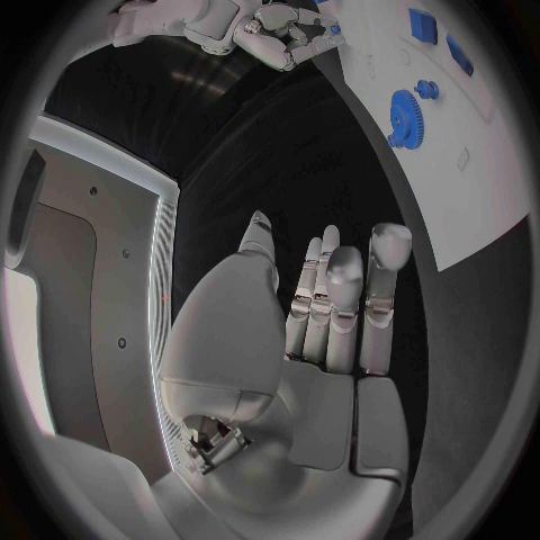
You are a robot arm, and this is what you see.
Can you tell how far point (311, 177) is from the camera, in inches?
Somewhere near 19.8 inches.

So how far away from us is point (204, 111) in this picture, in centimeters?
I'd estimate 90.8 centimeters.

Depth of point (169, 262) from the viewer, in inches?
Approximately 47.9 inches.

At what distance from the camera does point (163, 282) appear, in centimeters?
Looks like 114.7 centimeters.

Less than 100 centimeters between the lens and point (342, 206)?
yes

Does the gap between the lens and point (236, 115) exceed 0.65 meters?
yes

